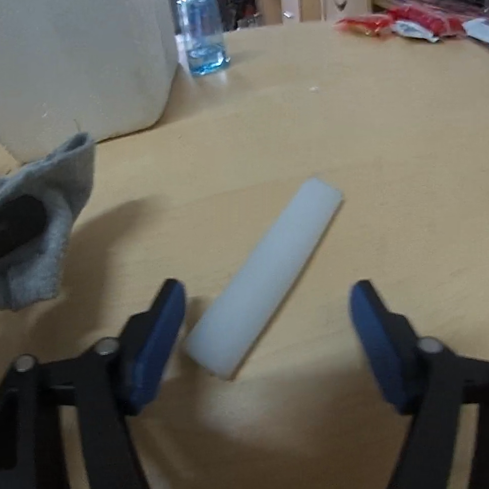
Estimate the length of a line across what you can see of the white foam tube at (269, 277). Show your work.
Actual size ≈ 2.2 cm
Opposite edges: (245, 261), (288, 290)
Size in the image = √((288 − 245)² + (290 − 261)²) = 52 px
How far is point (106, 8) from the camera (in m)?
0.15
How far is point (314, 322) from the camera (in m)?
0.12
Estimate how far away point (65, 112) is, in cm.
20.1
